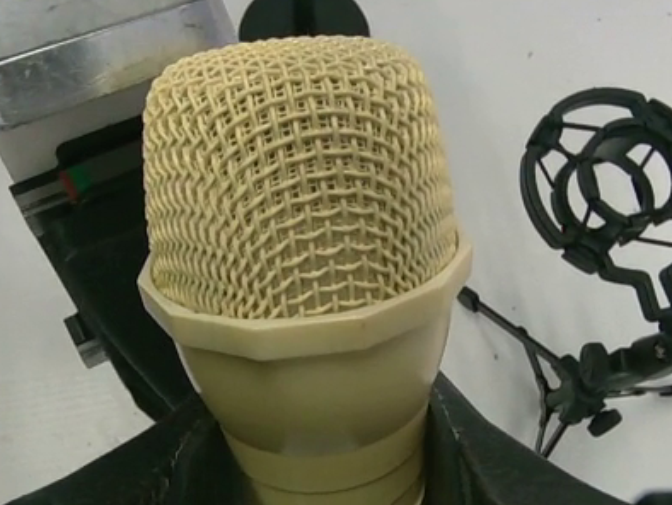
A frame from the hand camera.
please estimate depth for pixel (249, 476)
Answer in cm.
11.6cm

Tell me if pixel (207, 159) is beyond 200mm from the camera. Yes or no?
no

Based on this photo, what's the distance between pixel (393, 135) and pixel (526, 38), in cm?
53.8cm

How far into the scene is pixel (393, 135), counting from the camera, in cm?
10.2cm

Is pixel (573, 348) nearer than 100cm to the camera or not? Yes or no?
yes

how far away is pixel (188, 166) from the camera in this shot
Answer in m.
0.101m

